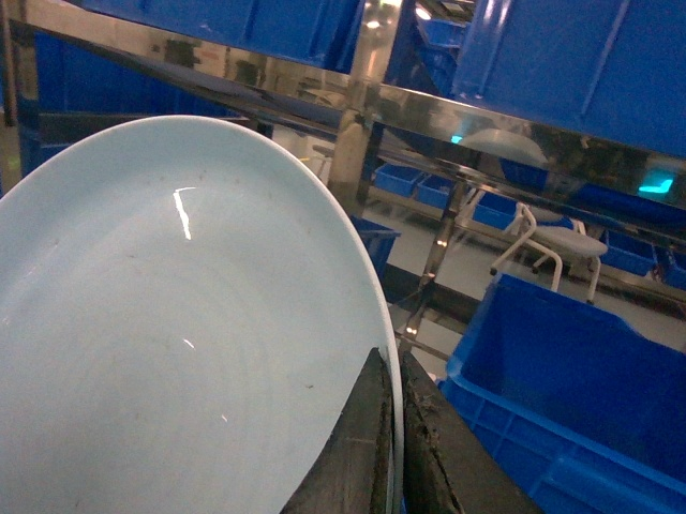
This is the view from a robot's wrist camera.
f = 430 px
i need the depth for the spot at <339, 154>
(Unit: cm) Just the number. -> 47
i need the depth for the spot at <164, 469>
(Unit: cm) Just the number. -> 12
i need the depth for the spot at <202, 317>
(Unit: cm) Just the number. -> 13
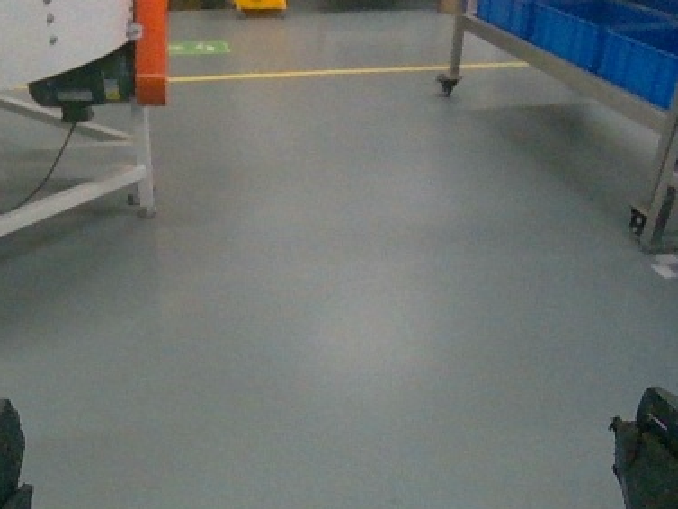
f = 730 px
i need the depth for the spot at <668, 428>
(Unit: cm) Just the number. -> 10
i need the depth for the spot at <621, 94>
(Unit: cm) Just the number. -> 242
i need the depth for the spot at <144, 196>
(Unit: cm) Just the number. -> 232
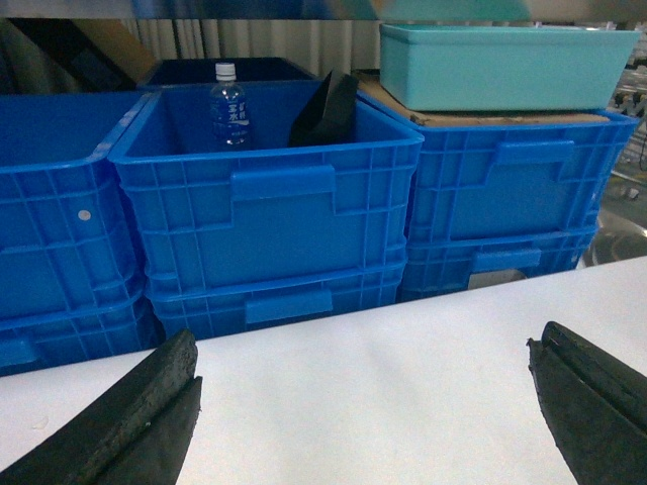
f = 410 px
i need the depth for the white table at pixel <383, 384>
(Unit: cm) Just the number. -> 41
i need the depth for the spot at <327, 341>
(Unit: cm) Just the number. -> 46
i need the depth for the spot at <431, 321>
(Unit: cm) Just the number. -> 49
